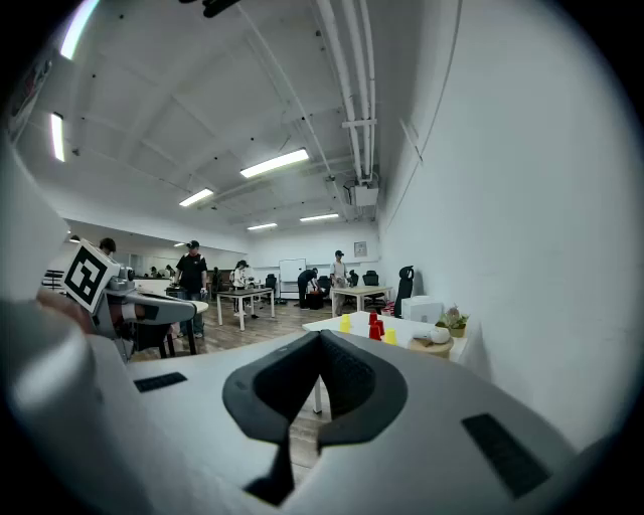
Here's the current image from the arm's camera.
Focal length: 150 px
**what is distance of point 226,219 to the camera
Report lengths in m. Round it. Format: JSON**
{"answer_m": 5.64}

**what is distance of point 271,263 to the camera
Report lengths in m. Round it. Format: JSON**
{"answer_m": 6.50}

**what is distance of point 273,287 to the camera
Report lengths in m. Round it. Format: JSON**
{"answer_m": 6.19}

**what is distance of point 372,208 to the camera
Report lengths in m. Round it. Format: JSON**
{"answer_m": 4.77}

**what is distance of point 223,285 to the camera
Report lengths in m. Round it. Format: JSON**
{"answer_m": 6.19}

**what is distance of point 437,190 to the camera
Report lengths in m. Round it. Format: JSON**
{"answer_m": 0.99}

